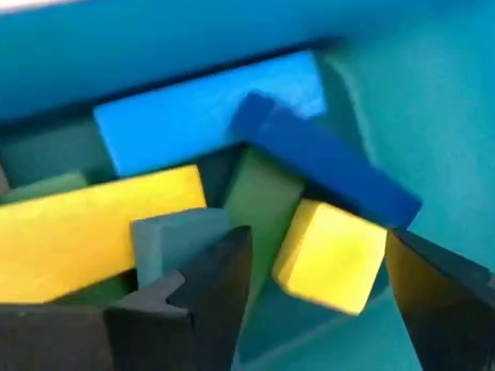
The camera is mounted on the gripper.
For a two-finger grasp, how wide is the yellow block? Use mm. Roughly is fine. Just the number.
35
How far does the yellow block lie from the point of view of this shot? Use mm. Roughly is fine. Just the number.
117
